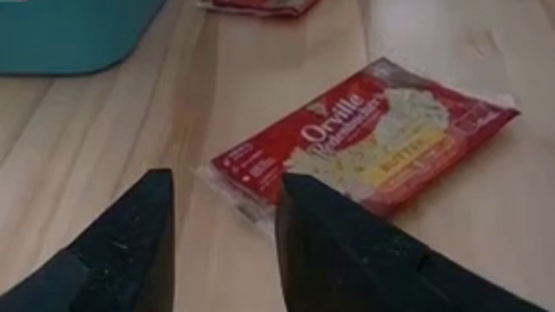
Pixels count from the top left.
Find the distance between the surface at 353,40 and the surface at 478,86.
[1] 3 cm
[2] 11 cm
[3] 6 cm
Answer: 2
For the surface at 215,60 and the surface at 424,136, whose distance to the camera is larger?
[1] the surface at 215,60
[2] the surface at 424,136
Answer: 1
Depth to the surface at 353,40, please.
[1] 52 cm
[2] 77 cm
[3] 35 cm
Answer: 1
For this image, determine the depth of the surface at 478,86.
[1] 25 cm
[2] 46 cm
[3] 85 cm
[4] 13 cm
Answer: 2
Compute the depth of the surface at 396,171 in camera coordinates.
[1] 38 cm
[2] 130 cm
[3] 70 cm
Answer: 1
